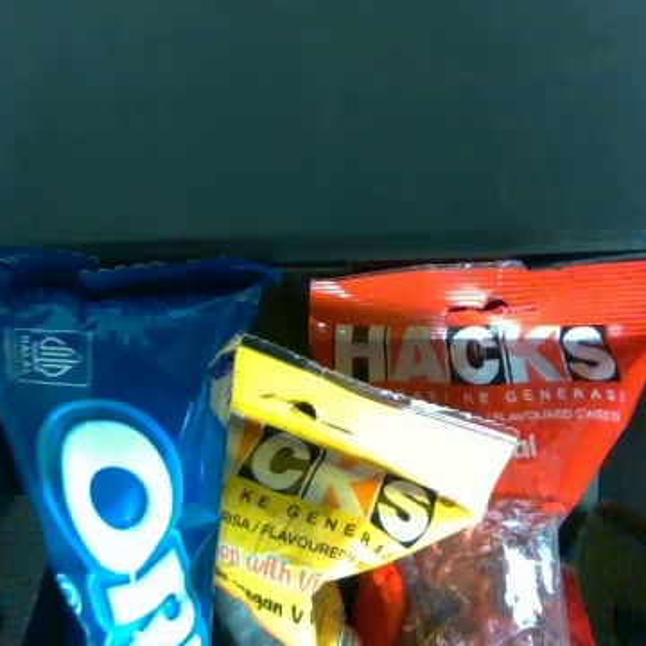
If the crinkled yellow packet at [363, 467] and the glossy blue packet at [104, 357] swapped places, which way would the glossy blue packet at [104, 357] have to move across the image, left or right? right
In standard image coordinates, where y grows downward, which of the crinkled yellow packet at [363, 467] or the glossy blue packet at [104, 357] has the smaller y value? the glossy blue packet
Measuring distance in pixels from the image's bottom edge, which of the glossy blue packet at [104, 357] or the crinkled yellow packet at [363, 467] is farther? the glossy blue packet
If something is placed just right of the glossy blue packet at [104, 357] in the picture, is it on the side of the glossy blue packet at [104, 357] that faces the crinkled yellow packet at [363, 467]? yes
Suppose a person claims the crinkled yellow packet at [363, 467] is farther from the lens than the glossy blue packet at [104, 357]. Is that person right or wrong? right
